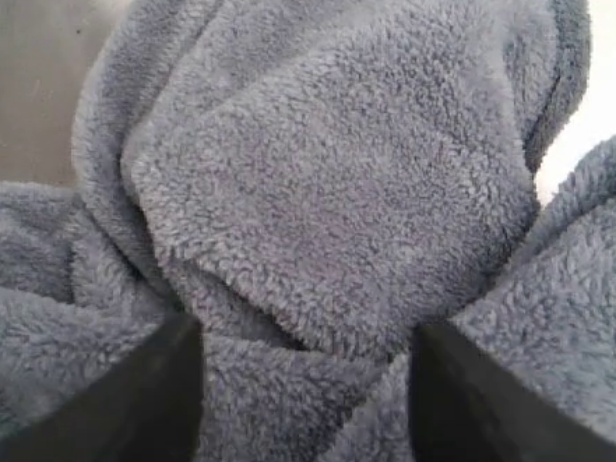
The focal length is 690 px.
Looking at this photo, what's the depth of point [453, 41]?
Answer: 181 millimetres
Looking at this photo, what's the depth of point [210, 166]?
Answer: 177 millimetres
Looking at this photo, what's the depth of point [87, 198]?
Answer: 215 millimetres
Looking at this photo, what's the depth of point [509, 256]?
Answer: 178 millimetres
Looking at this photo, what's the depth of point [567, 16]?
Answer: 203 millimetres
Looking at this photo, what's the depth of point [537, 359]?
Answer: 142 millimetres
